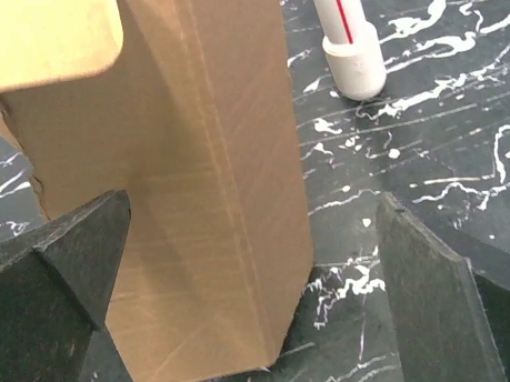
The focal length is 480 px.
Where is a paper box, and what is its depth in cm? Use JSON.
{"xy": [170, 128], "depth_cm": 14.3}
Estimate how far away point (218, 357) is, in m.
0.202
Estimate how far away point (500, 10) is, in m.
0.337
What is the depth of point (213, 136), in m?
0.145
